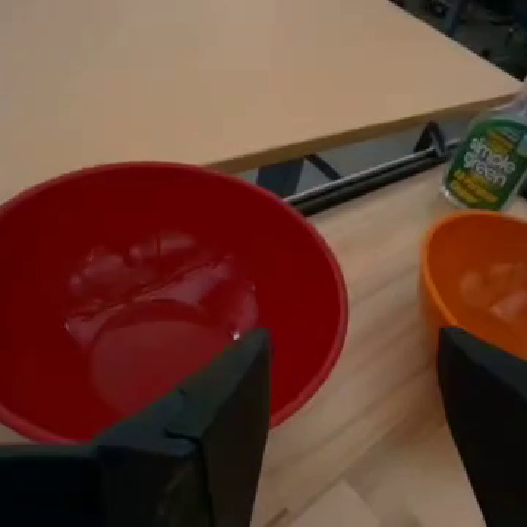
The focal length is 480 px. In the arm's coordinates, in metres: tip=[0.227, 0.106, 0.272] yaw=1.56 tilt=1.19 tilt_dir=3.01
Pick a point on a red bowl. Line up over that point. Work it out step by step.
Red bowl: at (141, 299)
Spot straight below the gripper: below the picture
Error right in the picture ≈ -0.103 m
Error up in the picture ≈ 0.221 m
Picture right, in the arm's axes = (cos(yaw), sin(yaw)) = (cos(1.56), sin(1.56)) = (0.011, 1.000)
Picture up, in the arm's axes = (-sin(yaw), cos(yaw)) = (-1.000, 0.011)
Move = error right × picture right + error up × picture up = -0.103 × (0.011, 1.000) + 0.221 × (-1.000, 0.011) = (-0.222, -0.101) m
Goal = tip + move = (0.227, 0.106) + (-0.222, -0.101) = (0.005, 0.005) m
Length of the move = √((-0.222)² + (-0.101)²) = 0.244 m
Lined up before moving (within 0.02 m)? 0.244 ≥ 0.02, so no
